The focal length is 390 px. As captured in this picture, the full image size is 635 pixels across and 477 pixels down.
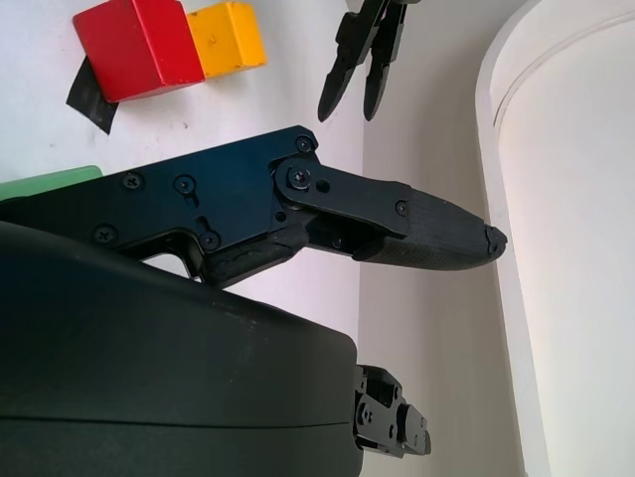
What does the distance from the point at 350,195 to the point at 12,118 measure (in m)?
0.20

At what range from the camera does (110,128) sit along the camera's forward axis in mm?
248

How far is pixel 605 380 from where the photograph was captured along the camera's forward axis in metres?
0.59

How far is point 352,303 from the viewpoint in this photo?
0.70 m

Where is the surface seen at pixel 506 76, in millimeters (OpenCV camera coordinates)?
(431, -371, 877)

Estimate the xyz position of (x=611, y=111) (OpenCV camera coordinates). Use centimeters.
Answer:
(61.1, -26.3, 79.0)

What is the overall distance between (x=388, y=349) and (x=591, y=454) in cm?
32.6

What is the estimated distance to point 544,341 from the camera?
2.104 feet

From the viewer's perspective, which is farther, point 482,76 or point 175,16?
point 482,76

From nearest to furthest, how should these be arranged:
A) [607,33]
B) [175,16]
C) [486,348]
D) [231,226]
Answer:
1. [231,226]
2. [175,16]
3. [486,348]
4. [607,33]

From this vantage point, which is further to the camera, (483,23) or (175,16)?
(483,23)

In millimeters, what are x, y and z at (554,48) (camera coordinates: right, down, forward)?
(561, -452, 907)

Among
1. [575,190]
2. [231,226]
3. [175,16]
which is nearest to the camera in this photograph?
[231,226]

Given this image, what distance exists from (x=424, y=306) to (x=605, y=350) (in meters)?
0.29

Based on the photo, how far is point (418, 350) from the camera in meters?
0.65

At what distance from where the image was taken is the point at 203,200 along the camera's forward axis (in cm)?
8.0

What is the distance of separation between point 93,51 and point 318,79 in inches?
18.30

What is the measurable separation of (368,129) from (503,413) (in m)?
0.64

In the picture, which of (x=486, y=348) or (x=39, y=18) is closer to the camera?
(x=39, y=18)

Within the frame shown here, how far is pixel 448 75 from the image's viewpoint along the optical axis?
0.92 metres

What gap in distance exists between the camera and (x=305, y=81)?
0.59 meters

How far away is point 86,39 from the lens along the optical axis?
0.23m

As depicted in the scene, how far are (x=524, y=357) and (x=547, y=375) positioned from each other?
0.15 metres
